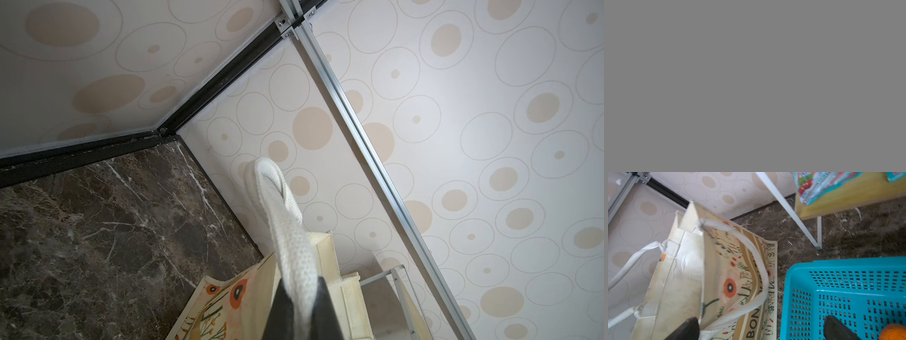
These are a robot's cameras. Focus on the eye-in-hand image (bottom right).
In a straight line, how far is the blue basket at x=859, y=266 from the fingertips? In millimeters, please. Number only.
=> 226
